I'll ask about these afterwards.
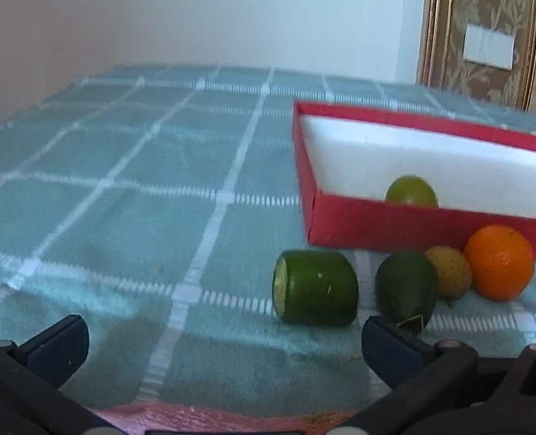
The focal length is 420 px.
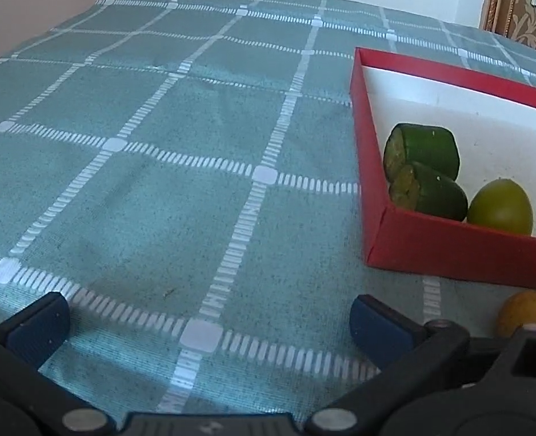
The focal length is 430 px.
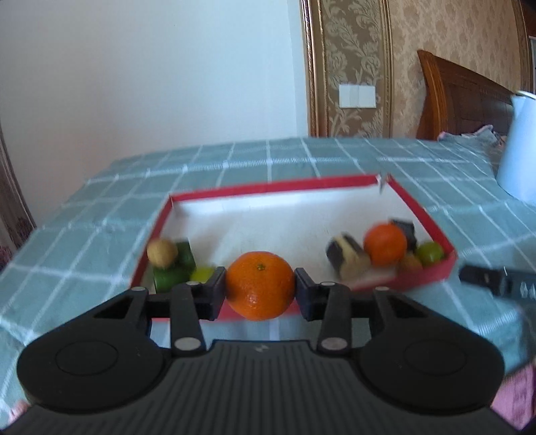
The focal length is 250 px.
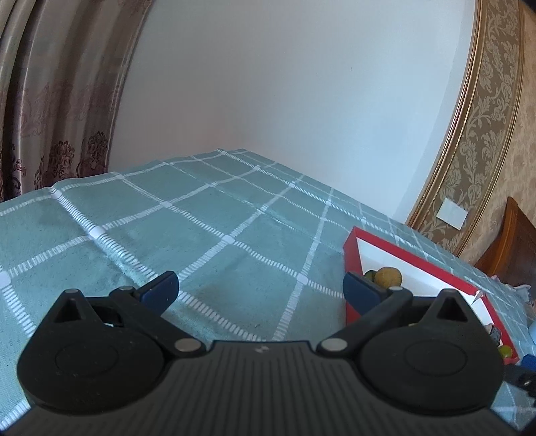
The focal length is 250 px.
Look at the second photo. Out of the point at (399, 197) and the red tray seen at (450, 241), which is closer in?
The red tray seen at (450, 241).
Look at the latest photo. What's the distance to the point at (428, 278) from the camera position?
Approximately 336 mm.
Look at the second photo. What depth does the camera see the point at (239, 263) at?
Approximately 179 mm.
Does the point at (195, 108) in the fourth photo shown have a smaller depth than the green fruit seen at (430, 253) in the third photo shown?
Nope.
